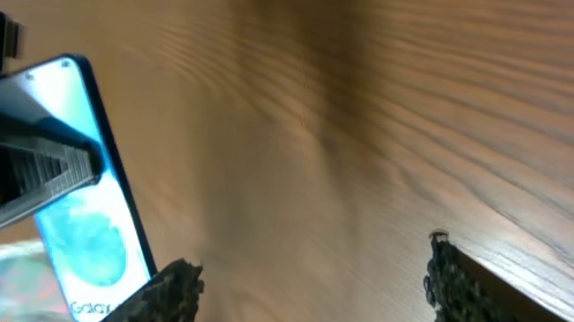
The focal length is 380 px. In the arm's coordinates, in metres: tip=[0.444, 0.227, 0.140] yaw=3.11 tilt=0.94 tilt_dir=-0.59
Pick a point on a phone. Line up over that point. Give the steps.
Phone: at (89, 225)
Where the gripper would land: (517, 217)
Gap right in the picture ≈ -0.157 m
Gap up in the picture ≈ -0.007 m
Picture right, in the arm's axes = (cos(yaw), sin(yaw)) = (cos(3.11), sin(3.11)) = (-1.000, 0.032)
Picture up, in the arm's axes = (-sin(yaw), cos(yaw)) = (-0.032, -1.000)
Move = gap right · picture right + gap up · picture up = -0.157 · (-1.000, 0.032) + (-0.007) · (-0.032, -1.000) = (0.157, 0.002) m
New position = tip + move = (0.444, 0.227) + (0.157, 0.002) = (0.601, 0.229) m
Length of the move = √(0.157² + 0.002²) = 0.157 m
Lined up already (within 0.02 m)? 0.157 ≥ 0.02, so no
